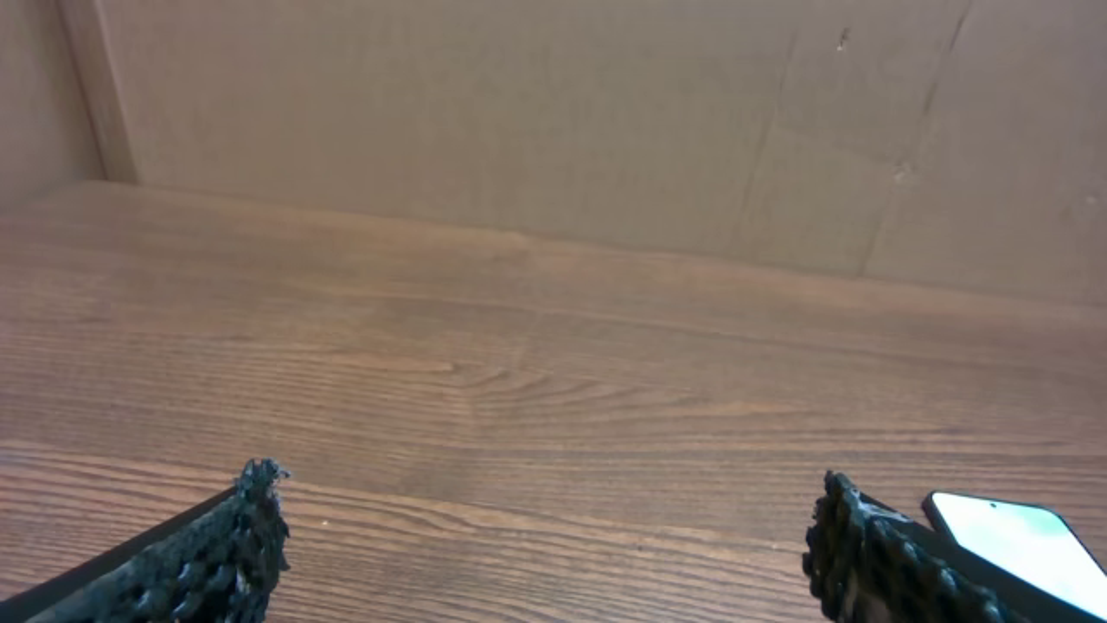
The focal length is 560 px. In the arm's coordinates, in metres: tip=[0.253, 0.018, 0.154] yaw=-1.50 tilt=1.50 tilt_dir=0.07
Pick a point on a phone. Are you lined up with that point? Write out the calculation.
Phone: at (1012, 533)
Where the gripper would land, going straight down: below the image
Error right in the image: about 0.282 m
Error up in the image: about 0.147 m
Image right, in the arm's axes = (cos(yaw), sin(yaw)) = (cos(-1.50), sin(-1.50)) = (0.071, -0.997)
Image up, in the arm's axes = (-sin(yaw), cos(yaw)) = (0.997, 0.071)
Move = error right * image right + error up * image up = 0.282 * (0.071, -0.997) + 0.147 * (0.997, 0.071) = (0.167, -0.271) m
New position = tip + move = (0.253, 0.018) + (0.167, -0.271) = (0.420, -0.253) m
Distance to move = sqrt(0.167^2 + (-0.271)^2) = 0.318 m
Lined up (within 0.02 m)? 0.318 >= 0.02, so no
